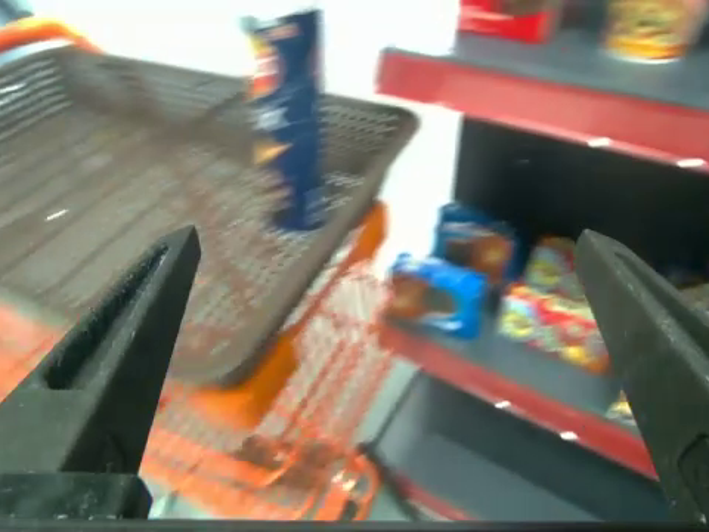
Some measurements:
Operator: Give me the depth of the blue chip can at (290, 126).
Robot: Estimated at 15.1 inches.
Operator: Can you tell me which is farther away, point (8, 102) or point (313, 182)?
Robot: Point (8, 102) is more distant.
Operator: Who's closer to the camera, point (457, 328) or point (418, 76)?
Robot: Point (418, 76).
Operator: If I'm looking through this camera, how far away is point (457, 96)?
Robot: 16.2 inches, roughly.
Operator: Is point (231, 228) more than 8 inches from where the picture was taken? Write 1 for yes and 0 for no.
Robot: 1
Operator: Point (30, 452) — depth?
Robot: It's about 2.6 inches away.
Operator: What's the straight distance from point (457, 96) over to point (418, 76)?
Robot: roughly 1.5 inches
Operator: how far between point (313, 182) and the blue chip can at (290, 126)
Robot: 2.3 inches
